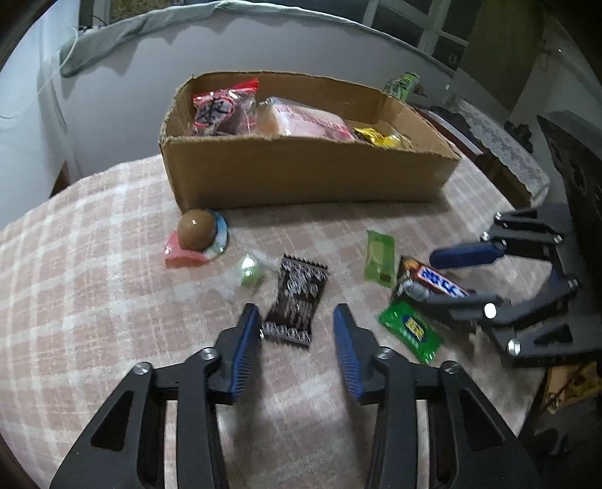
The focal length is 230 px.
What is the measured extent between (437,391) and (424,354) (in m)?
0.072

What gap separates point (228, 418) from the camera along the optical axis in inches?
3.59

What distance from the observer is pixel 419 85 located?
66.1 cm

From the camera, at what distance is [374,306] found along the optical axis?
0.468 feet

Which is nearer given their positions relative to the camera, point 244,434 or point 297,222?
point 244,434

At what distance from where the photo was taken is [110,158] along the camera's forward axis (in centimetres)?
45.7

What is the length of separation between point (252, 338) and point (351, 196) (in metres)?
0.136

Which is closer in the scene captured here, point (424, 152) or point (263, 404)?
point (263, 404)

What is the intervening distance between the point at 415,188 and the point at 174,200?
21.0 cm

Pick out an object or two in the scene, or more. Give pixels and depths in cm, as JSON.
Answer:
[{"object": "cardboard box", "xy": [301, 177], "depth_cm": 15.2}, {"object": "black patterned packet", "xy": [295, 301], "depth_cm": 12.8}]

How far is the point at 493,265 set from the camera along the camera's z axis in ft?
0.606

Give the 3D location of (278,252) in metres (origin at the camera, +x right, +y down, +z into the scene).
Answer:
(-0.012, 0.001, 0.153)

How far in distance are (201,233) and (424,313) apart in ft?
0.505

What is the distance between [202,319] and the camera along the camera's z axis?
11.9 centimetres

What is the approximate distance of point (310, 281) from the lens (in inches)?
5.36

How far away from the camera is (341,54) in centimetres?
52.1

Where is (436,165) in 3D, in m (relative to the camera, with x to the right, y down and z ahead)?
(0.122, -0.074, 0.166)

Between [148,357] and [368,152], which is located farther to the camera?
[368,152]
